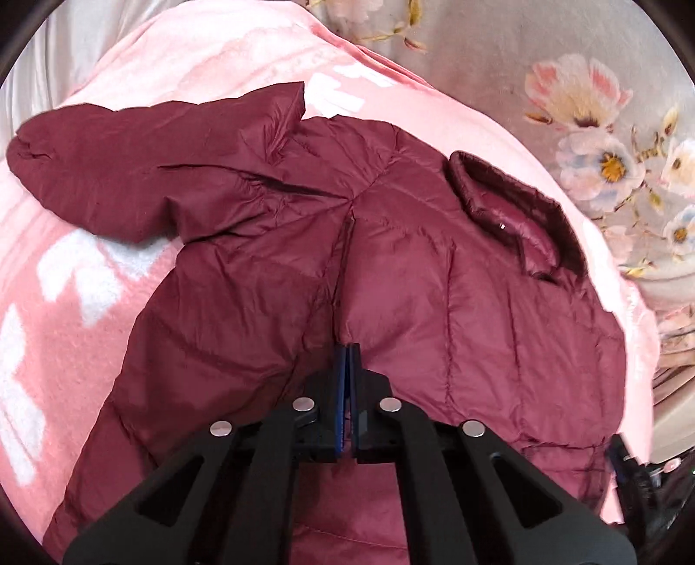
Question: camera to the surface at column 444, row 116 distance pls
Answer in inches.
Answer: From the viewpoint of this photo, the surface at column 444, row 116 is 13.0 inches away.

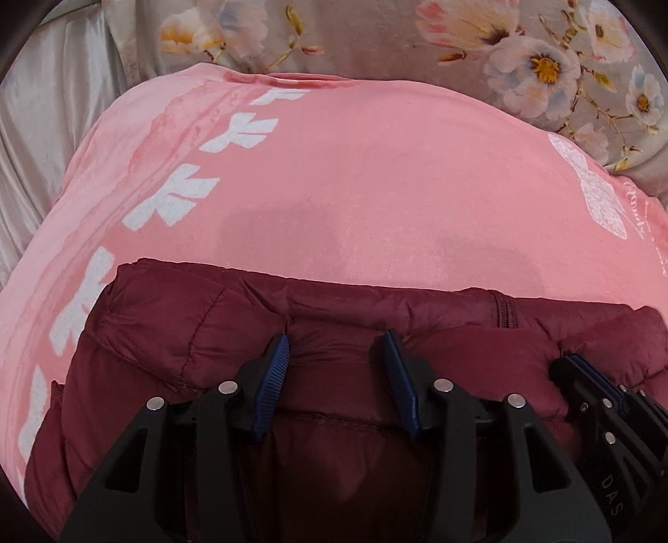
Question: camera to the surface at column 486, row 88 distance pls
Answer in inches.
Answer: From the viewpoint of this photo, the surface at column 486, row 88 is 13.0 inches away.

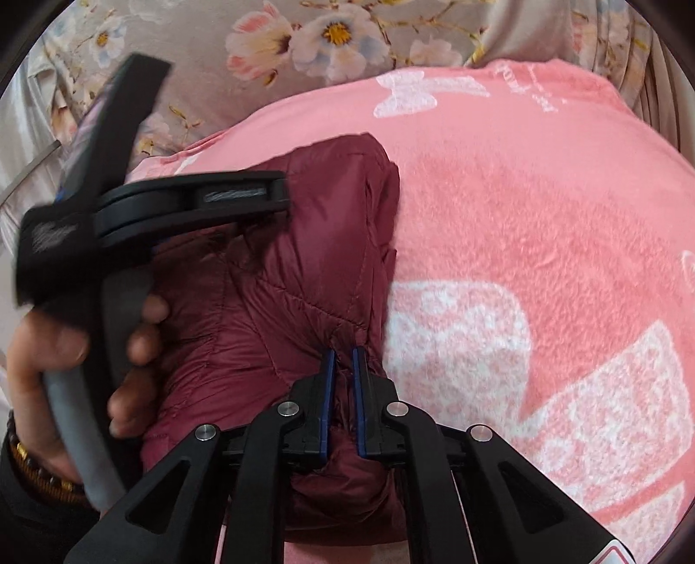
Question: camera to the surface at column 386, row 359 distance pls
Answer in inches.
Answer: From the viewpoint of this photo, the surface at column 386, row 359 is 5.3 inches away.

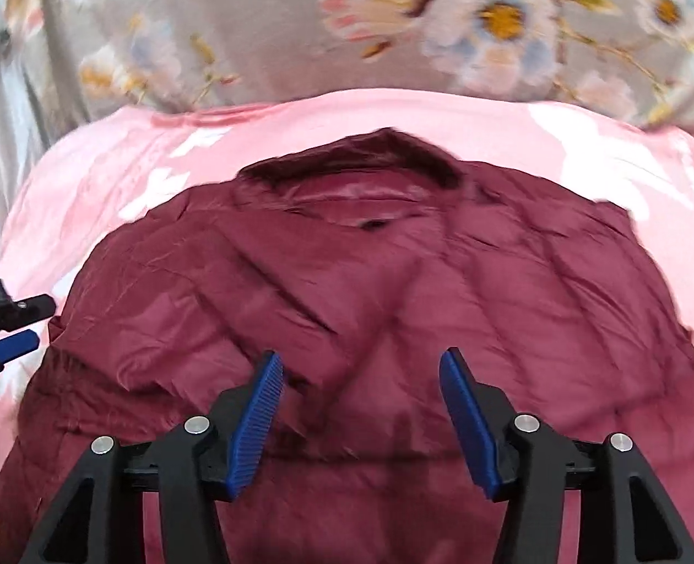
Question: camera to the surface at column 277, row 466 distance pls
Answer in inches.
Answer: From the viewpoint of this photo, the surface at column 277, row 466 is 5.8 inches away.

